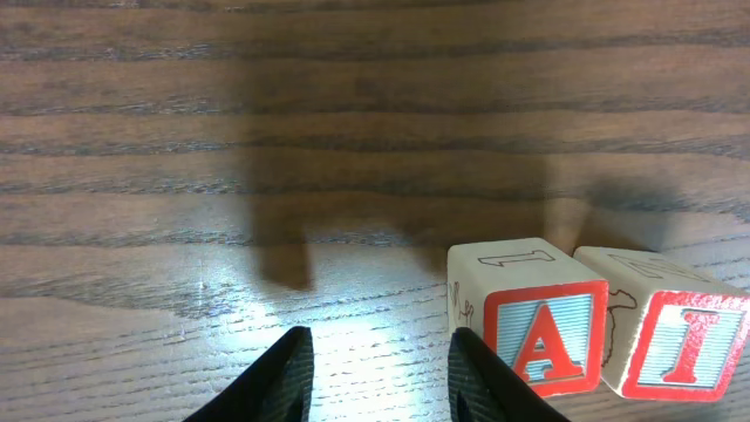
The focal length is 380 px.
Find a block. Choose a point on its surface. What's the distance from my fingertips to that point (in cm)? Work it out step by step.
Where the fingertips would meet: pixel (374, 346), depth ≈ 9.5 cm
Block: pixel (527, 297), depth ≈ 8.3 cm
Forward = object depth − fingertip depth = 8.3 − 9.5 = -1.2 cm
Right of the fingertips ≈ 3.4 cm
Down from the fingertips ≈ -1.5 cm
Distance = √(forward² + right² + down²) = √((-1.2)² + 3.4² + (-1.5)²) = 3.9 cm
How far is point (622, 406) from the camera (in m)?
0.133
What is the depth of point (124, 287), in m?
0.104
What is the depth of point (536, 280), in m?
0.086
